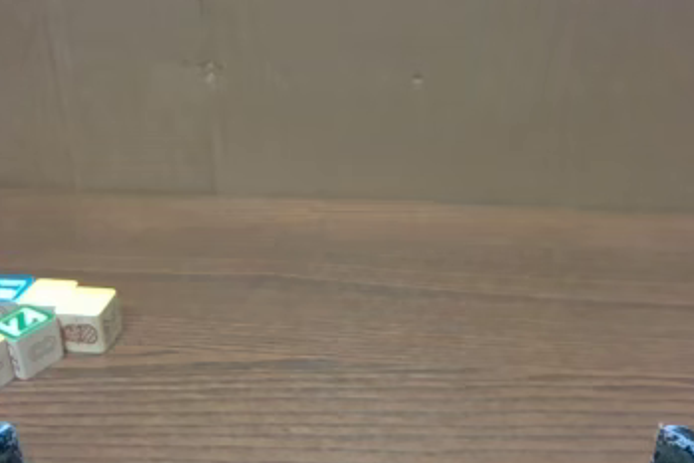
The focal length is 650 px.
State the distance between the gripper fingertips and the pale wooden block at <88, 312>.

345 mm

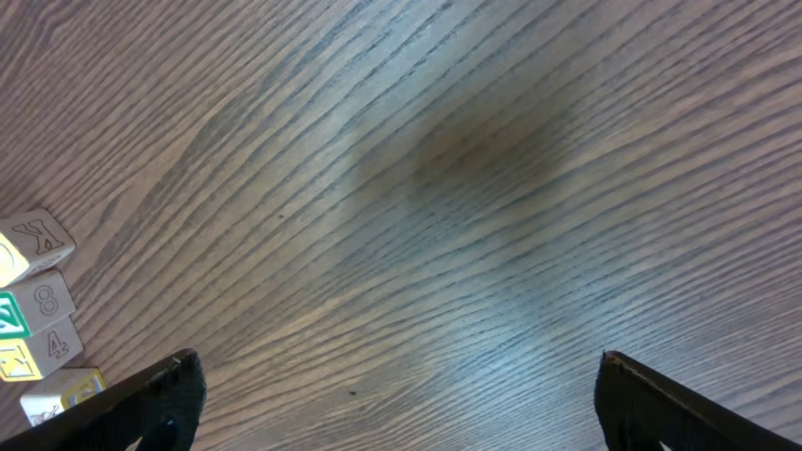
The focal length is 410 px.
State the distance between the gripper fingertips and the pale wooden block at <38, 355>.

273 mm

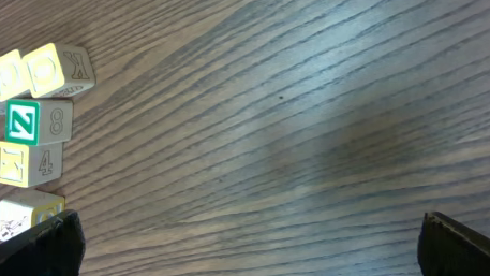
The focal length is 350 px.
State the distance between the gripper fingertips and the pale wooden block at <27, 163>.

209 mm

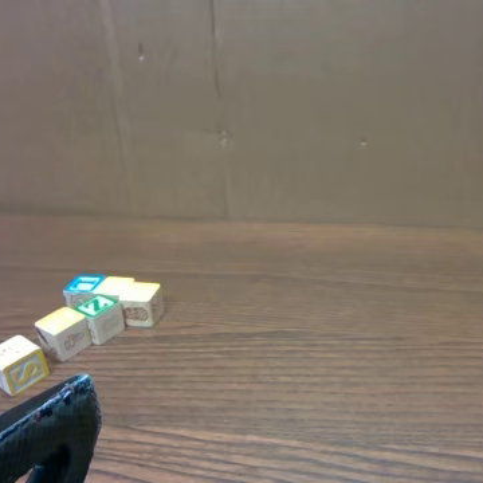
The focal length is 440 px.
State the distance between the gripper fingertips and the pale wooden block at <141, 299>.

345 mm

